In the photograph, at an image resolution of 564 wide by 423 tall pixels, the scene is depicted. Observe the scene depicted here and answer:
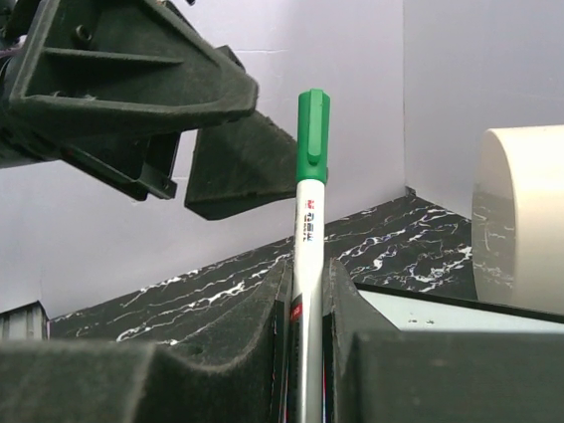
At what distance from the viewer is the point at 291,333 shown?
12.2cm

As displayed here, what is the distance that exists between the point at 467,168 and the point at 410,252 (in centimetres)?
22.3

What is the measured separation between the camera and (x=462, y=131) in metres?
0.778

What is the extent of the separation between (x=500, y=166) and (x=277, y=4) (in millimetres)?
479

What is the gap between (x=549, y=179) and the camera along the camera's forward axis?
1.169ft

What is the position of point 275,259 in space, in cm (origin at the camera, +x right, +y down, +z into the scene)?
(-1.0, 8.1, 73.9)

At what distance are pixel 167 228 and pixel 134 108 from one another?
24.81 inches

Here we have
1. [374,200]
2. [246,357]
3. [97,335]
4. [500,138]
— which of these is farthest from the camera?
[374,200]

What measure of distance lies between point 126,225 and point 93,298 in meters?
0.133

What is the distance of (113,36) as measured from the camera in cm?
17.3

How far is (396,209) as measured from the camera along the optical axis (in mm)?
855

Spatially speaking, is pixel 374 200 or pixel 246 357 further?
pixel 374 200

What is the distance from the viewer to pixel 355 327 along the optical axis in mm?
85

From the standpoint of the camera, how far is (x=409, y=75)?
865mm

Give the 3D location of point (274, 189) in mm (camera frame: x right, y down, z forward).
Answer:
(-3, -10, 196)

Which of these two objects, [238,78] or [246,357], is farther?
[238,78]

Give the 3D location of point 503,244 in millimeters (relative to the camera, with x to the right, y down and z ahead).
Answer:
(219, 32, 403)

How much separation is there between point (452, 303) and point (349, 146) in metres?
0.628

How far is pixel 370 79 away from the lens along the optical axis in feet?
2.764

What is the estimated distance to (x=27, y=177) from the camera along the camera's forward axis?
64.1 cm

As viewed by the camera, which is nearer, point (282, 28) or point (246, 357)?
point (246, 357)

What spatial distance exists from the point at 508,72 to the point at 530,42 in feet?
0.185

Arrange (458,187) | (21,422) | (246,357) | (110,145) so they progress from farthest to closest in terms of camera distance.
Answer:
(458,187), (110,145), (246,357), (21,422)
